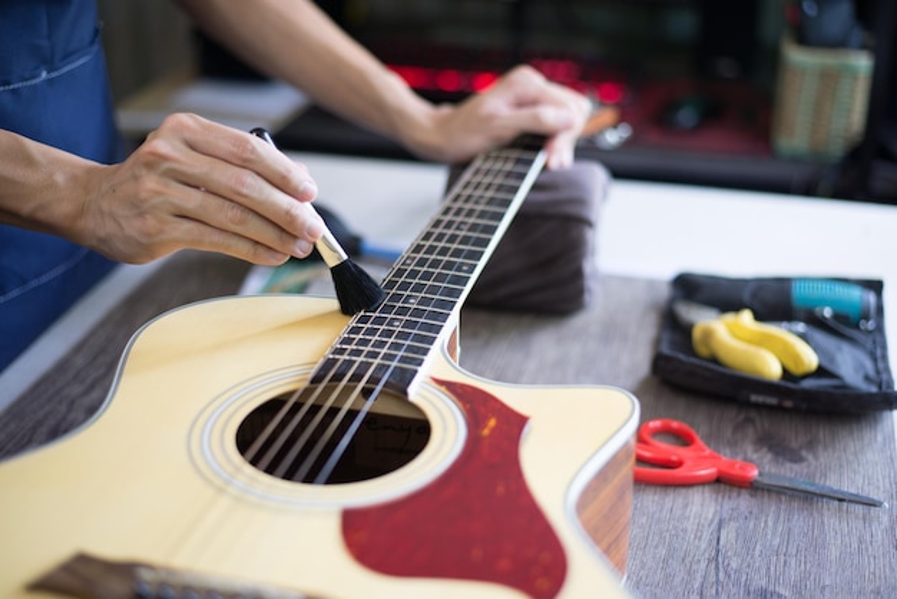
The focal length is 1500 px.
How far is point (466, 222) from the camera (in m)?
1.124
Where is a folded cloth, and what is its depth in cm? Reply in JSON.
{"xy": [548, 245], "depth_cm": 118.6}
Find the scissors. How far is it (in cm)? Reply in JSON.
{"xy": [715, 465], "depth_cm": 99.7}
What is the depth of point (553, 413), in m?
0.901
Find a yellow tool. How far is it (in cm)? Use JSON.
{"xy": [745, 341], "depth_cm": 109.6}
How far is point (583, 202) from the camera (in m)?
1.189
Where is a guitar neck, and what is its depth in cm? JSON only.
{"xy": [436, 272], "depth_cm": 104.9}
